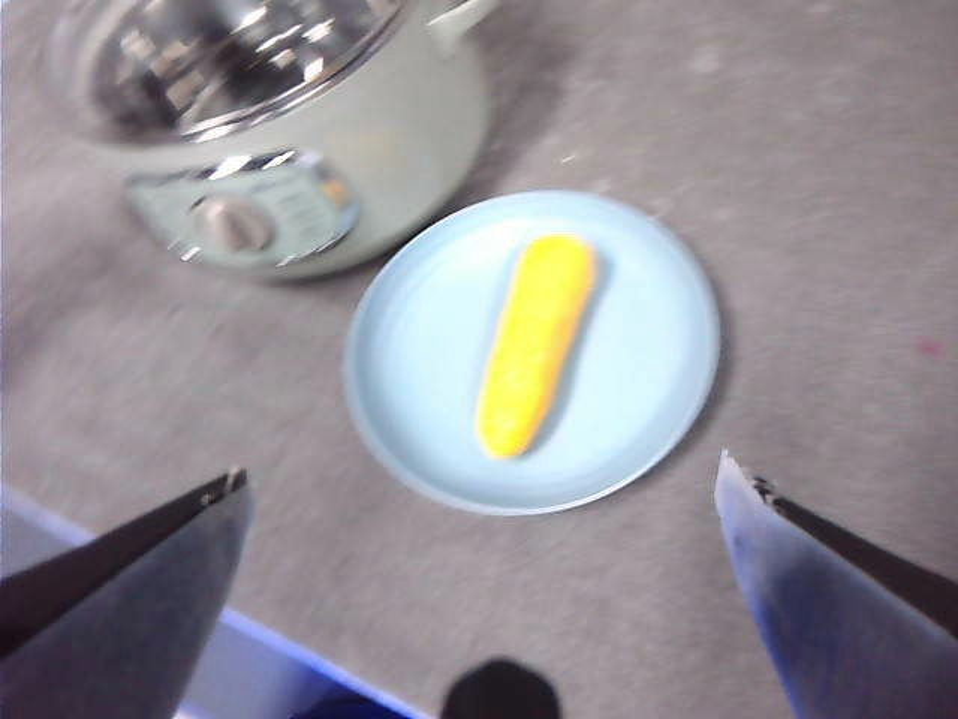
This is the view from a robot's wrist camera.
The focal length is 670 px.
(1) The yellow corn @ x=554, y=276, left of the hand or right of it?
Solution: right
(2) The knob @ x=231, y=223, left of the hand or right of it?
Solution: left
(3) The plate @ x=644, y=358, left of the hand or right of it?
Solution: right
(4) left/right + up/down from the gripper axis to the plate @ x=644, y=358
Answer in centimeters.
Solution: 8.3 cm right / 5.8 cm down
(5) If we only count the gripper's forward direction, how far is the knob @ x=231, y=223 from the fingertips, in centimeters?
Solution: around 25.5 cm
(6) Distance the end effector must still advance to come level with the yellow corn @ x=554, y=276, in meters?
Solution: around 0.233 m
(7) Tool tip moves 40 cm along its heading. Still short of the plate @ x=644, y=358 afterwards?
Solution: no
